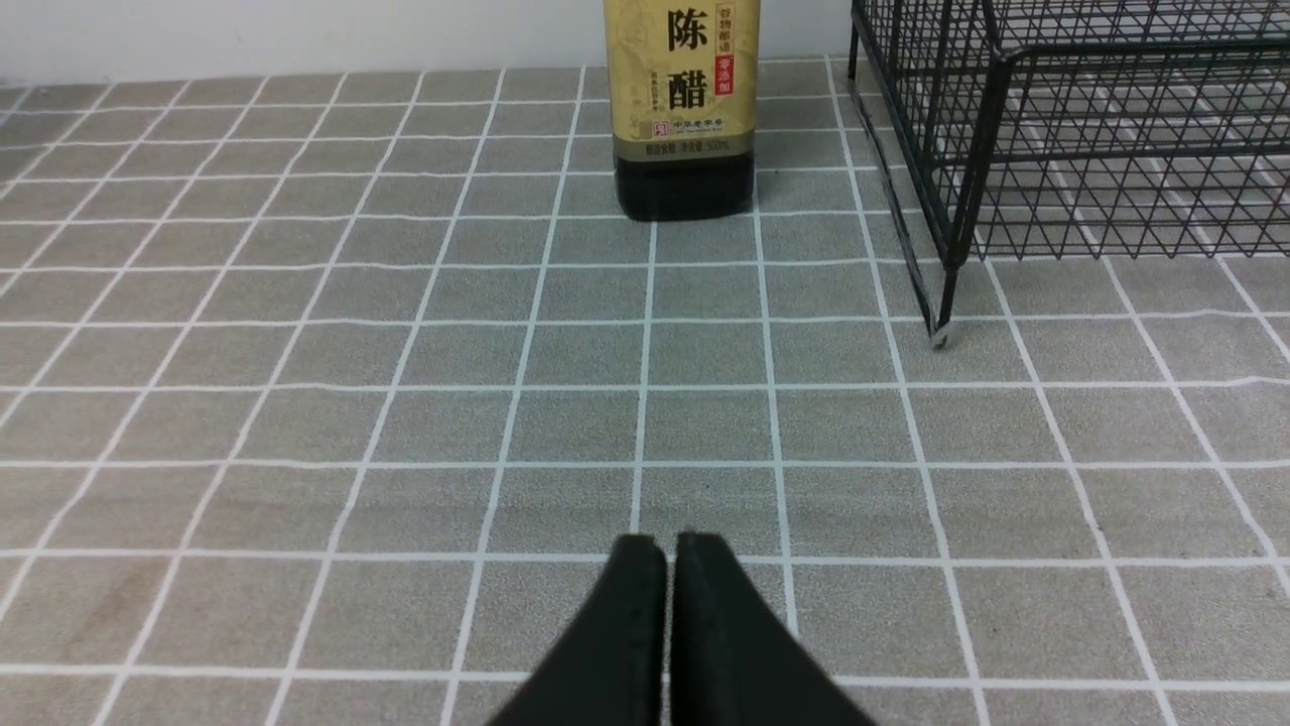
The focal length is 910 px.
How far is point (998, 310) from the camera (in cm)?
36.6
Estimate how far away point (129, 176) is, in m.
0.469
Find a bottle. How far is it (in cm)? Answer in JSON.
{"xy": [682, 41], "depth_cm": 36.1}
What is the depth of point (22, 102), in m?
0.536
